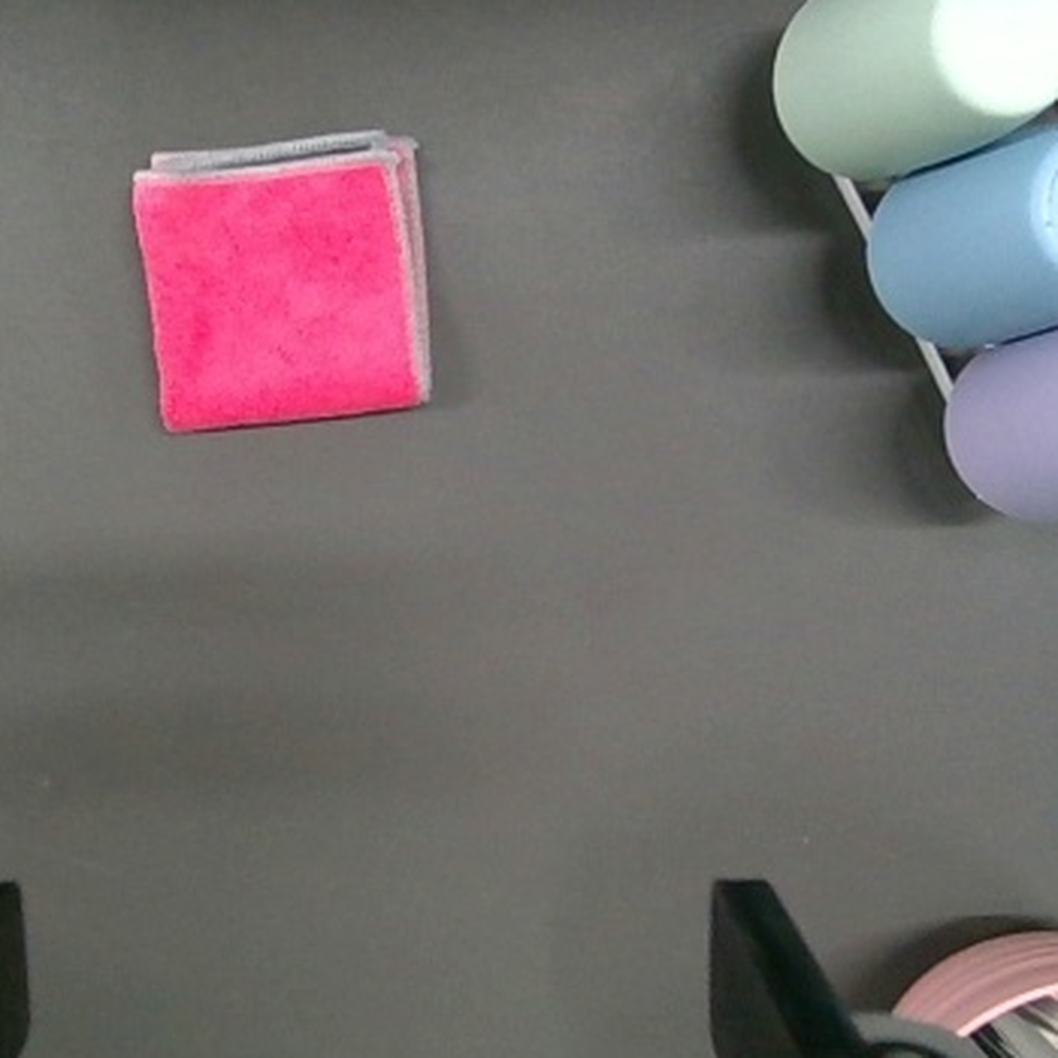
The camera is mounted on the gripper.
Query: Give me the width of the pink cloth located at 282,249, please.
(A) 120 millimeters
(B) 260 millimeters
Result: (A) 120 millimeters
